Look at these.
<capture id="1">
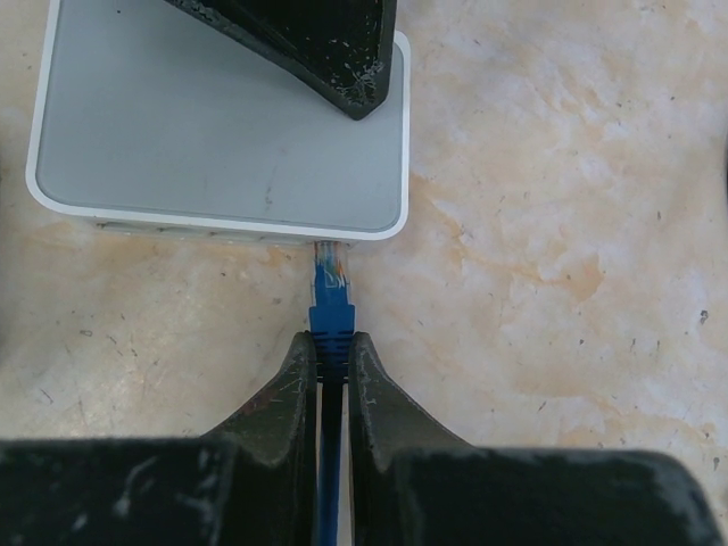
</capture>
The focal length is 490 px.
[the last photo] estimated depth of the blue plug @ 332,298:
14.2 cm
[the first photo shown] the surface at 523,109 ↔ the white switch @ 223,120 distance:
11.7 cm
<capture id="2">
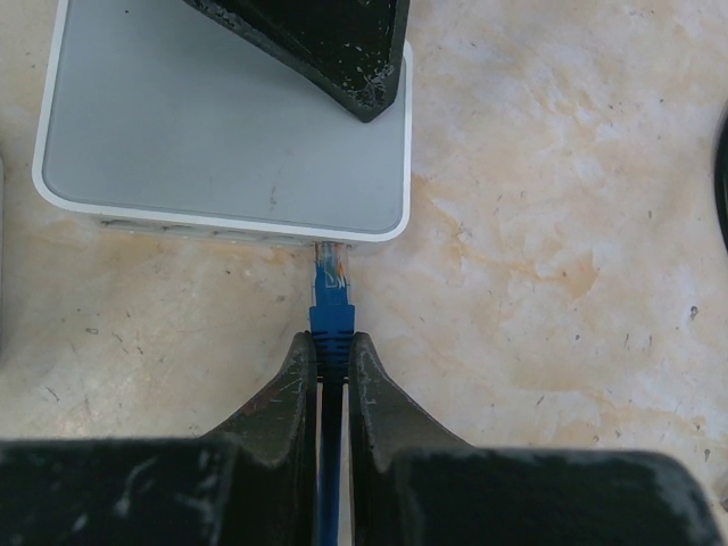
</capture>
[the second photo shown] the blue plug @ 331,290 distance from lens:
14.3 cm
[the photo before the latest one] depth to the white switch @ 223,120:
13.8 cm
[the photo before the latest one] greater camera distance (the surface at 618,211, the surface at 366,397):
the surface at 618,211
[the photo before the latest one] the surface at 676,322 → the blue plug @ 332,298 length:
14.3 cm
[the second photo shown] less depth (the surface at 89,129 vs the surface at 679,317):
the surface at 89,129
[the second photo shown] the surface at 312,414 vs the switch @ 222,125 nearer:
the surface at 312,414
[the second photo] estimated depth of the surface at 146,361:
14.3 cm
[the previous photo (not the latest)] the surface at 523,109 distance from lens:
19.2 cm
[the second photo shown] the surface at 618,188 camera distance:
20.4 cm
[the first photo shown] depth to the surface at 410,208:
17.3 cm
